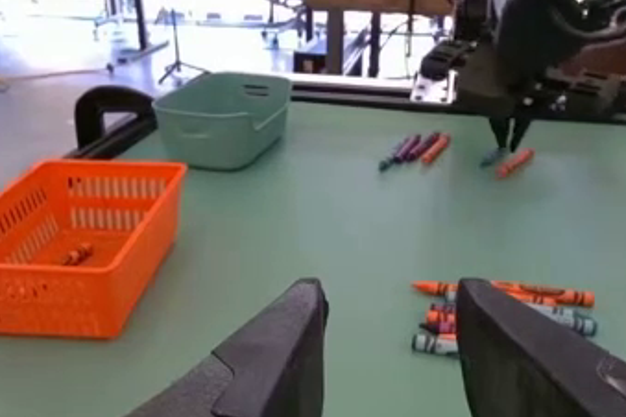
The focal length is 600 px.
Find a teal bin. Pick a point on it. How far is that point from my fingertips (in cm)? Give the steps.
Where the fingertips would meet: pixel (389, 309), depth ≈ 11.0 cm
Teal bin: pixel (204, 137), depth ≈ 58.2 cm
Ahead = object depth - fingertip depth = 58.2 - 11.0 = 47.2 cm
Right of the fingertips ≈ -13.7 cm
Down from the fingertips ≈ -8.5 cm
Total distance = √(ahead² + right² + down²) = √(47.2² + (-13.7)² + (-8.5)²) = 49.9 cm
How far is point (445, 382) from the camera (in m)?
0.33
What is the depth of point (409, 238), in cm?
47.9
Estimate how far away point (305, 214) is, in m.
0.52
